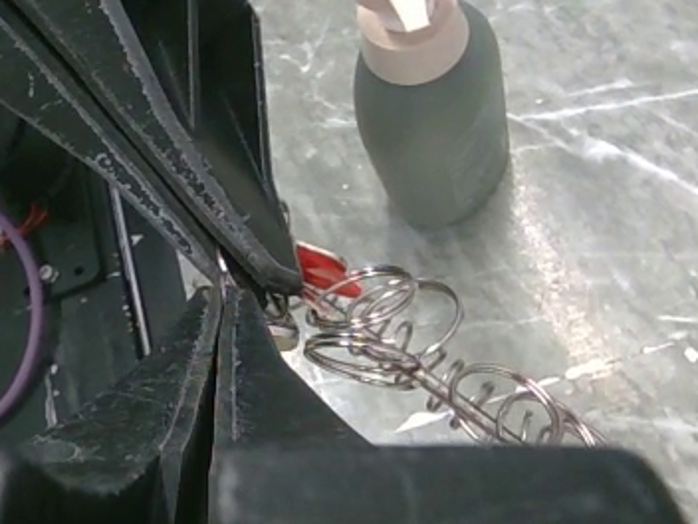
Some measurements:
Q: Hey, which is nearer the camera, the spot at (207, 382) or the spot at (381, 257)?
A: The spot at (207, 382)
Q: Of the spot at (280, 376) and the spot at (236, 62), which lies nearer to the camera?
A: The spot at (280, 376)
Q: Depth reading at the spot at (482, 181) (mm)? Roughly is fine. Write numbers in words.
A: Four hundred thirty-five millimetres
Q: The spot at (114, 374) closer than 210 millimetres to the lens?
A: Nope
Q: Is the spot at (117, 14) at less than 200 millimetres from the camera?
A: Yep
